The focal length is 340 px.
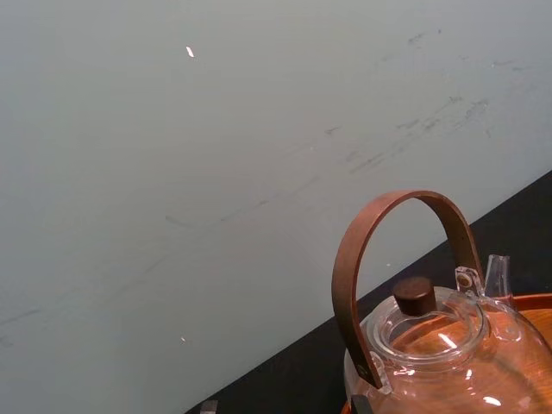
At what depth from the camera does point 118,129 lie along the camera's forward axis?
353 mm

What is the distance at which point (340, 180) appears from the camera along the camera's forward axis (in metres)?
0.421

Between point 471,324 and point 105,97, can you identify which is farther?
point 105,97

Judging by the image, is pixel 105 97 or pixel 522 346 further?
pixel 105 97

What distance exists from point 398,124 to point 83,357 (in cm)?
46.5

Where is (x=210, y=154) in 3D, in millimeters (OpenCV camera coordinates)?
(-76, -58, 379)

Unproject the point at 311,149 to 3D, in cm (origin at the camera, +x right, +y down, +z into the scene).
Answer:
(3.9, -6.8, 40.6)

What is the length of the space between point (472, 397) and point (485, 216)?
0.355 meters

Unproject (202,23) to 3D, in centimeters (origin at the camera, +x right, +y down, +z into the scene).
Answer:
(-8.0, -19.1, 35.4)

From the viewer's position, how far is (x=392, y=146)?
0.434 m

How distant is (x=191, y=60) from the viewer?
35.8cm

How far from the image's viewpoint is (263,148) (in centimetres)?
39.2

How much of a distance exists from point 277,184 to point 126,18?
0.229 metres

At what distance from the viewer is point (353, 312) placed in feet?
0.634

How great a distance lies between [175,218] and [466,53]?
41.8cm

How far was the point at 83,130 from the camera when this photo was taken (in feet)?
1.135

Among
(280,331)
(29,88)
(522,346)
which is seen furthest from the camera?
(280,331)

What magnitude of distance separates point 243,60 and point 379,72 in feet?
0.541

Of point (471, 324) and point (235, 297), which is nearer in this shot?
point (471, 324)

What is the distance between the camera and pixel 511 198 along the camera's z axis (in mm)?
487

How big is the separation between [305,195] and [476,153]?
0.831 ft

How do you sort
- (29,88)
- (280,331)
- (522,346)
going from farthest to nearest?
(280,331) → (29,88) → (522,346)

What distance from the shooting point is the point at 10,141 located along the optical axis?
33.3 centimetres
